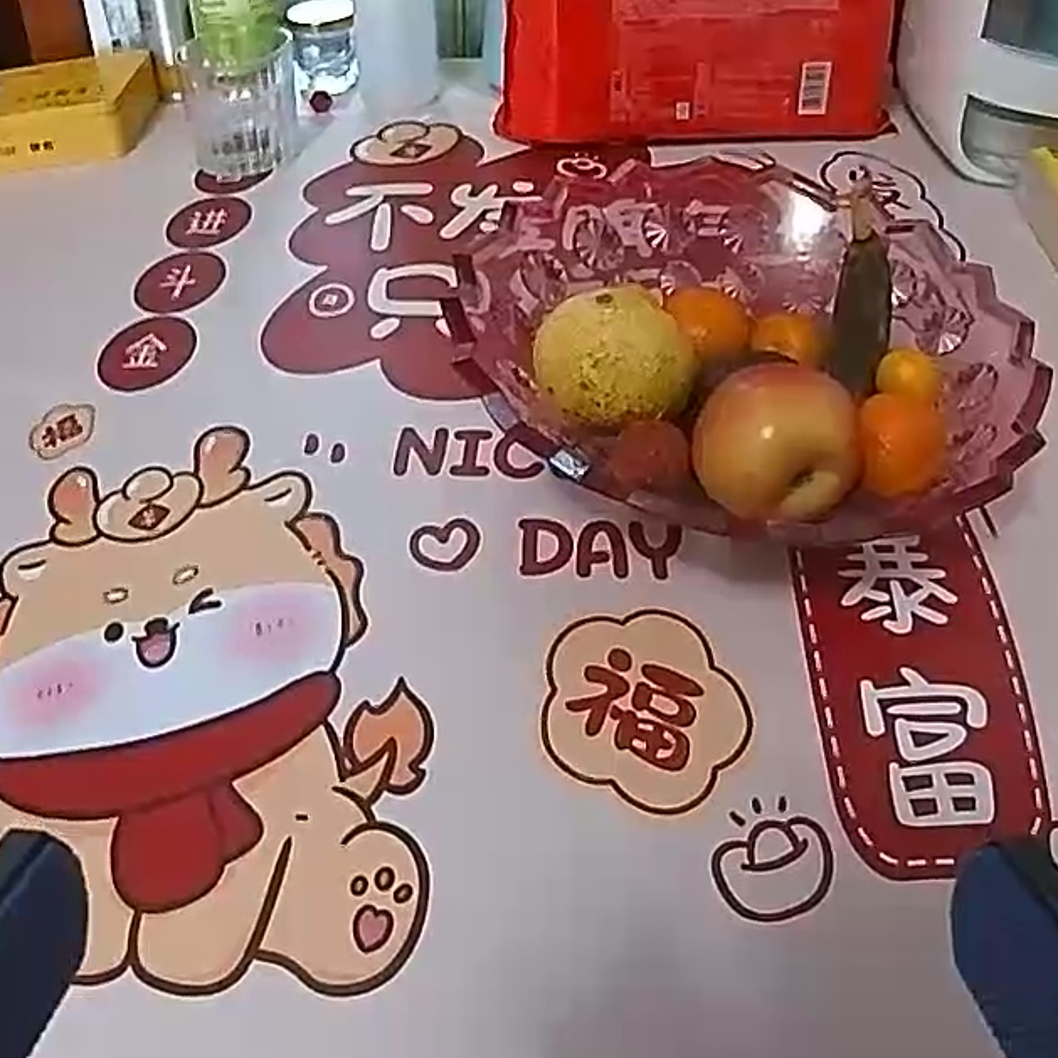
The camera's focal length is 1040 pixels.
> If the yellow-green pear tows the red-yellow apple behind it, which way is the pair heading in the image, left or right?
Left
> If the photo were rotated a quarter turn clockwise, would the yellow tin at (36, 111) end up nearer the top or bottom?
Top
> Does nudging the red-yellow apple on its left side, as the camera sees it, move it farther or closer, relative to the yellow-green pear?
Farther
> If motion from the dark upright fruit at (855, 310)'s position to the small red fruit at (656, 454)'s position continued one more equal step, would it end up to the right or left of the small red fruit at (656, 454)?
Left
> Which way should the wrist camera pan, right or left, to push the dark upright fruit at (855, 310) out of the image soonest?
Left
